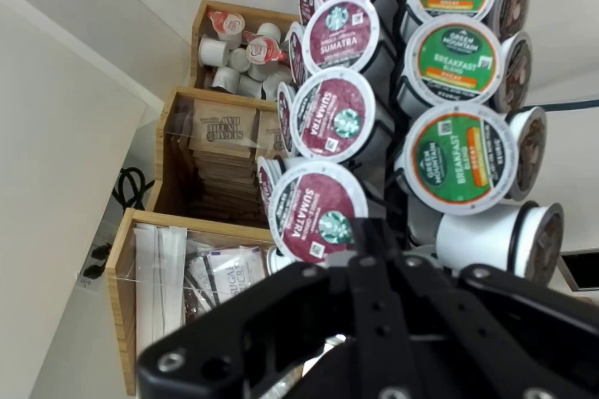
Operator: Against the coffee pod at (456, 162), is the wooden organizer at (213, 233) farther from or nearer to the camera? Reply farther or closer.
Robot: farther
Operator: Would the coffee pod be too wide for fingers opened to 9 centimetres? Write 1 for yes and 0 for no.
Robot: 0
Operator: The wooden organizer at (213, 233) stays where it is. Does the coffee pod need to be moved left or right to reach it?
Robot: left
Operator: Looking at the picture, is the wooden organizer at (213, 233) down or up from the coffee pod? Just say which.
Robot: down
